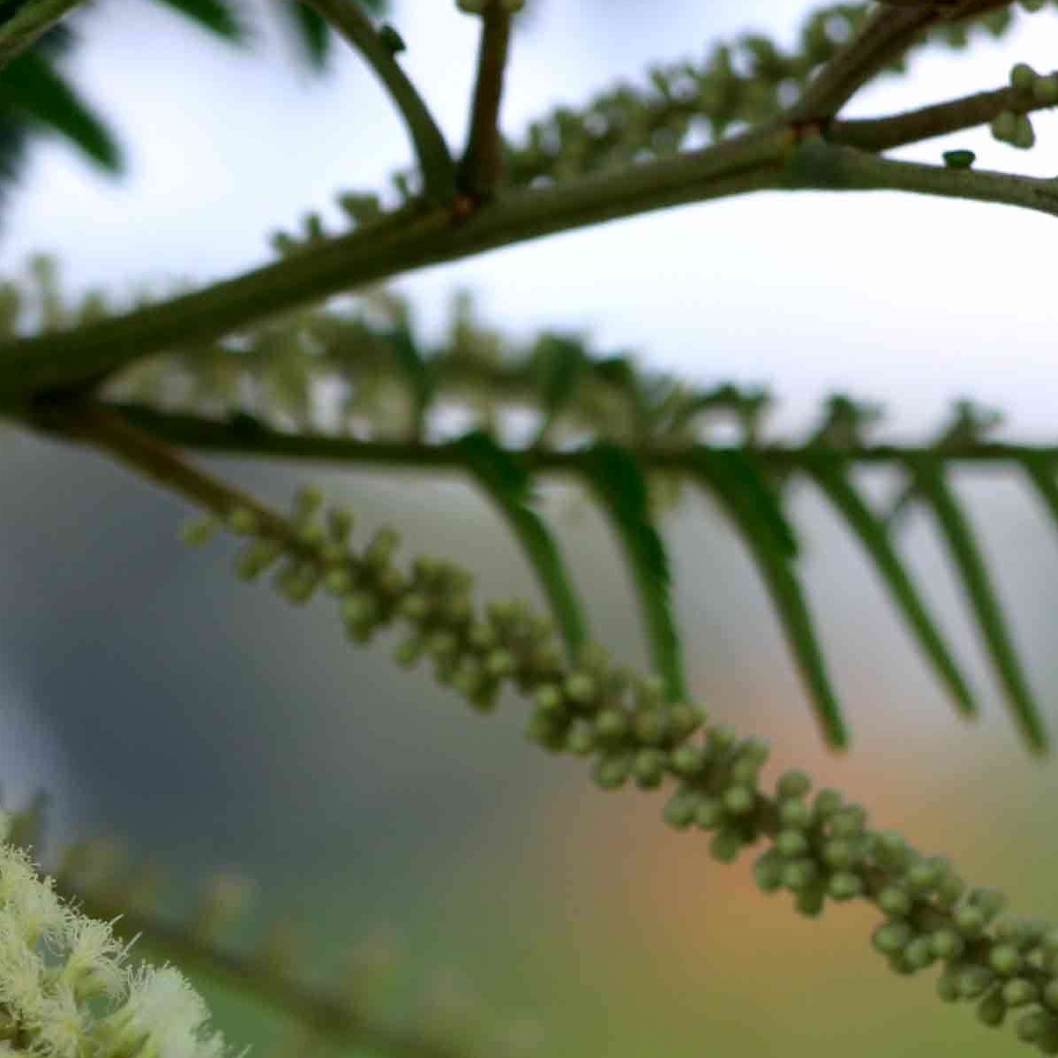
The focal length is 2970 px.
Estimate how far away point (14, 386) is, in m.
0.274
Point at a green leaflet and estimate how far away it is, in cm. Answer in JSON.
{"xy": [775, 570], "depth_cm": 28.4}
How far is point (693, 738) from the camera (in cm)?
24.9
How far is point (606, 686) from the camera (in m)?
0.250
